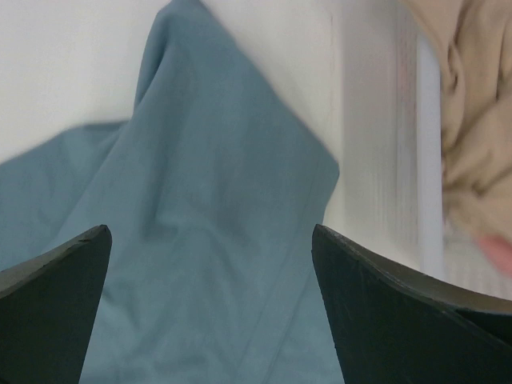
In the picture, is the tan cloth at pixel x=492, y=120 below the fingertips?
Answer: No.
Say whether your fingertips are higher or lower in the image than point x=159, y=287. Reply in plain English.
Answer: The fingertips are higher in the image.
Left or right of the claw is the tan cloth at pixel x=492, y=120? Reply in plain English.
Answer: The lateral correction needed for the tan cloth at pixel x=492, y=120 is to the right.
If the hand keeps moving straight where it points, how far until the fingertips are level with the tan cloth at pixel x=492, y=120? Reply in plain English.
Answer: Depth-wise, along the approach, the tan cloth at pixel x=492, y=120 lies in front of the fingers by 88 mm.
